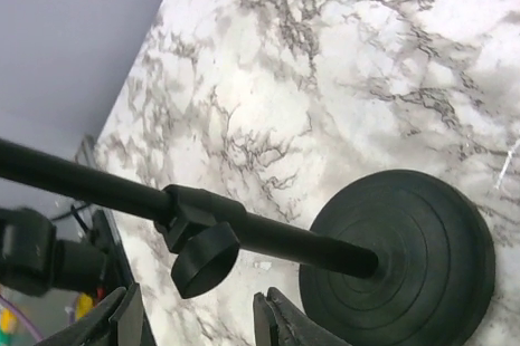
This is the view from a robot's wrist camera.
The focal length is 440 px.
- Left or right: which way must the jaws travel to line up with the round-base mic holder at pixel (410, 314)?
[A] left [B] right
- B
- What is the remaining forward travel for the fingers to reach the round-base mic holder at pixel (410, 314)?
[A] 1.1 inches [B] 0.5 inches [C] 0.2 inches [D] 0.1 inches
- A
